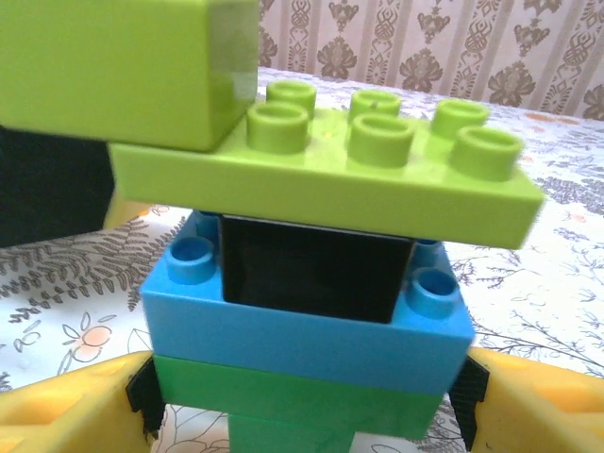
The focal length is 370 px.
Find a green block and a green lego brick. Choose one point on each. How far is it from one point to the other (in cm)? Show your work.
Green block: at (250, 434), depth ≈ 9.0 cm
Green lego brick: at (330, 406), depth ≈ 8.0 cm
Gap in the image plane ≈ 2.2 cm
Depth gap = 9.0 - 8.0 = 1.0 cm
Straight-line distance = √(gap in the image plane² + depth gap²) = √(2.2² + 1.0²) = 2.4 cm
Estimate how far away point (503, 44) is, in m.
0.555
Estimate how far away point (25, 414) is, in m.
0.068
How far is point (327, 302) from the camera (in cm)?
6.4
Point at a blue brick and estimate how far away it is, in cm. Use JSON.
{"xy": [413, 353], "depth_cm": 6.9}
